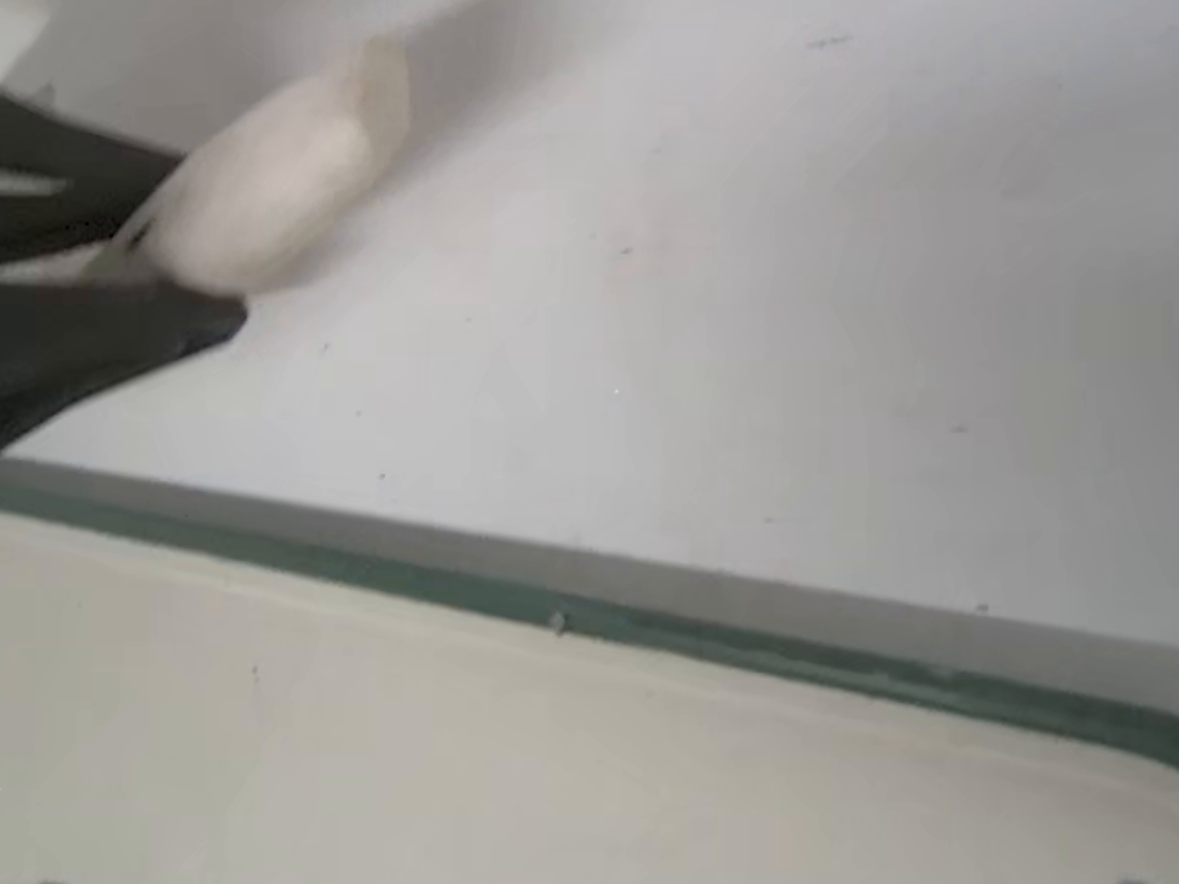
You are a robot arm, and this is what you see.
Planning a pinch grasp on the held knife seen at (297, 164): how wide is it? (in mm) Maybe 29 mm.
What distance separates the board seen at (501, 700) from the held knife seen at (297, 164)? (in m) I'd say 0.100 m.
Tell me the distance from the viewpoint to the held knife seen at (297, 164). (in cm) About 22.8 cm from the camera.
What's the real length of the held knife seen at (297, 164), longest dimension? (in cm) around 6.1 cm
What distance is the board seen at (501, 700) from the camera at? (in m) It's roughly 0.215 m from the lens.
